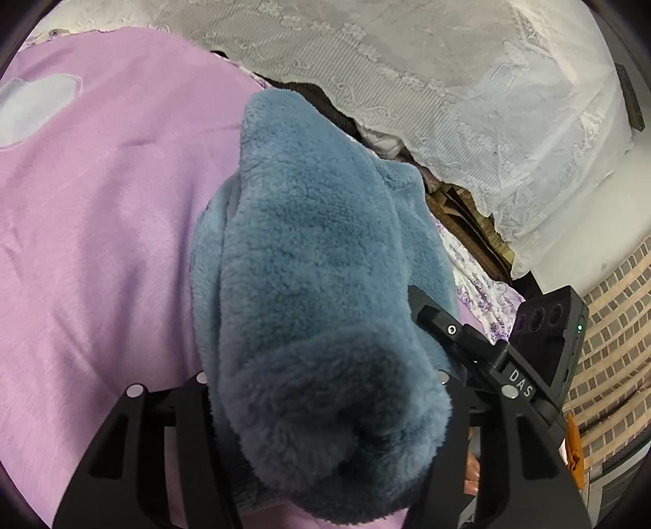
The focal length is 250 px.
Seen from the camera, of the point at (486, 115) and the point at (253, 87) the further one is the point at (486, 115).
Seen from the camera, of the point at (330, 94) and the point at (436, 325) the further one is the point at (330, 94).
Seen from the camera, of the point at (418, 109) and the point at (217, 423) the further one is the point at (418, 109).
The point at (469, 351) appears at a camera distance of twelve centimetres.
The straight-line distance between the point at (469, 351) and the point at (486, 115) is fifty-nine centimetres.
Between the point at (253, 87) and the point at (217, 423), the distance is forty-three centimetres.
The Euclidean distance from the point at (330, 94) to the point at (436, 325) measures fifty-three centimetres.
